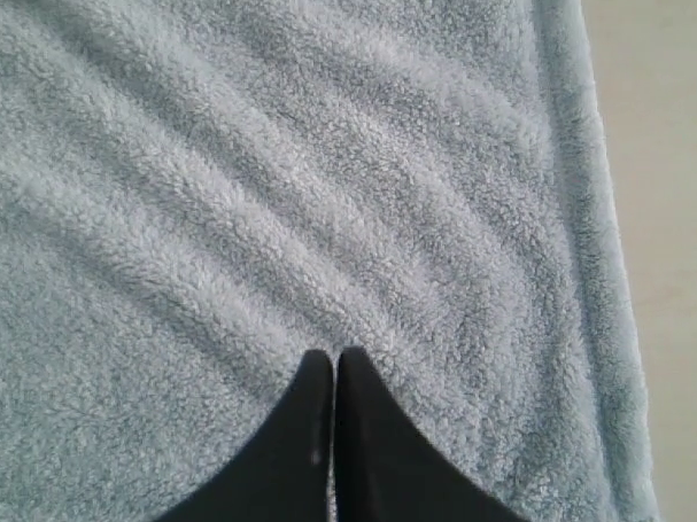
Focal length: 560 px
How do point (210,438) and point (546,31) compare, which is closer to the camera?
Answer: point (210,438)
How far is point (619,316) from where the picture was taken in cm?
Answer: 24
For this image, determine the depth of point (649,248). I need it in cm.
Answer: 24
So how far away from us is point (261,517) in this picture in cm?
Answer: 6
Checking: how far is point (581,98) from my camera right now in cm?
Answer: 25
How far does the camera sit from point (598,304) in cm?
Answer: 24
